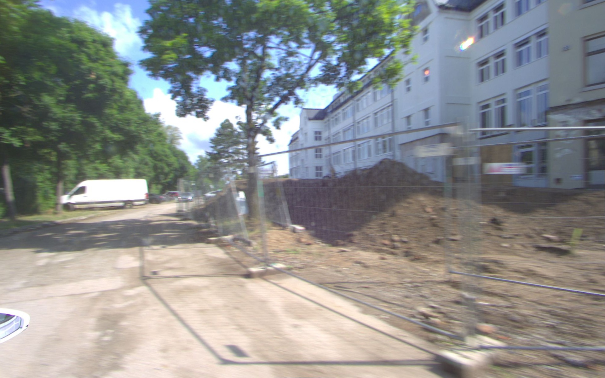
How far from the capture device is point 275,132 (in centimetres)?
1513

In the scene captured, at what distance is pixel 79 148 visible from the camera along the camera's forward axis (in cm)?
1742

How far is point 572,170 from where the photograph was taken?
16.7 metres

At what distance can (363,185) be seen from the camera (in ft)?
31.4

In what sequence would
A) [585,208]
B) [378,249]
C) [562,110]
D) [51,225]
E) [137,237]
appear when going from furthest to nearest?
[562,110] → [51,225] → [137,237] → [585,208] → [378,249]

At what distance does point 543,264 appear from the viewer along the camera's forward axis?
5.62m

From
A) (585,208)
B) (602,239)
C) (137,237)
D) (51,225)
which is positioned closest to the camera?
(602,239)

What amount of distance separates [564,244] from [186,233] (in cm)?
1041

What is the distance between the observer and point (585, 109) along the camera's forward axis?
1629 cm

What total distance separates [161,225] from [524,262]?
1255 centimetres

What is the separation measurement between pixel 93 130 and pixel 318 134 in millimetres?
58829

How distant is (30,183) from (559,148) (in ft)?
116

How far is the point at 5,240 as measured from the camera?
31.1 ft

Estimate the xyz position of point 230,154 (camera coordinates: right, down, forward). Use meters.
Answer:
(-16.20, -8.67, 68.91)

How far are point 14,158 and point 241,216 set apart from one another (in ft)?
49.9

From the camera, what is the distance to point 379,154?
47307mm

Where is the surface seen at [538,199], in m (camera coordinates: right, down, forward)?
(6.80, 0.12, 8.91)

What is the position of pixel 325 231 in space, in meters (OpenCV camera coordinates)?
(0.61, 0.99, 8.64)

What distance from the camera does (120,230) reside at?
11.6 meters

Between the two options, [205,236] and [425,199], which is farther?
[205,236]

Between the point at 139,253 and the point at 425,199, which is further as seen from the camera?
the point at 425,199

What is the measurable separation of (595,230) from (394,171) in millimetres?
5016

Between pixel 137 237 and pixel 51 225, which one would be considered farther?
pixel 51 225
